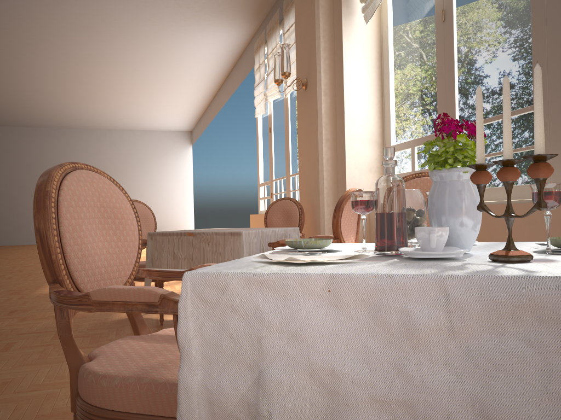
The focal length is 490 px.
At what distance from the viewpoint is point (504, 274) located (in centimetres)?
67

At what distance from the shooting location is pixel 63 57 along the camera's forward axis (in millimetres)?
9553

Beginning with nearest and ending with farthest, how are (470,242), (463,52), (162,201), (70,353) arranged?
(470,242) < (70,353) < (463,52) < (162,201)

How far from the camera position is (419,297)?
2.27ft

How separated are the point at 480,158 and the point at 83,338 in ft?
9.64

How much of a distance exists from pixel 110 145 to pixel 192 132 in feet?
9.61

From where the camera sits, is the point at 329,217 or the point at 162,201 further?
the point at 162,201

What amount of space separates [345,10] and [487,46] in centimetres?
147

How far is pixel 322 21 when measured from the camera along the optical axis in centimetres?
411

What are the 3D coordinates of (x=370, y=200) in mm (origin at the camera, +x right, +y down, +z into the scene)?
(196, -33, 1063)

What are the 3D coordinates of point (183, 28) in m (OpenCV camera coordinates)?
(-1.65, -3.19, 8.27)

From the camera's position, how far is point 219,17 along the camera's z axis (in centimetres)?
786

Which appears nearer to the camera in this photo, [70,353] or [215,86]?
[70,353]

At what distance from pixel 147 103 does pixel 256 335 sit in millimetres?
13735

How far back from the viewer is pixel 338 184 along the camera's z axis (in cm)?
411

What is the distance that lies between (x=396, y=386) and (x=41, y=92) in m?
13.4

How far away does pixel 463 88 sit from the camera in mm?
3084

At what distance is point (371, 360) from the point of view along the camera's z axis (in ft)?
2.33

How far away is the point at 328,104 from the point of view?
412cm

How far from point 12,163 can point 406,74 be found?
16111 millimetres

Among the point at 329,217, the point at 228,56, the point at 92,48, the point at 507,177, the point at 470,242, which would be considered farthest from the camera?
the point at 228,56

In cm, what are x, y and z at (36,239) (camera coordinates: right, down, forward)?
(-58, 6, 116)

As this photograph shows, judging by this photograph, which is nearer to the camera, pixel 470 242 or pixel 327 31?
pixel 470 242
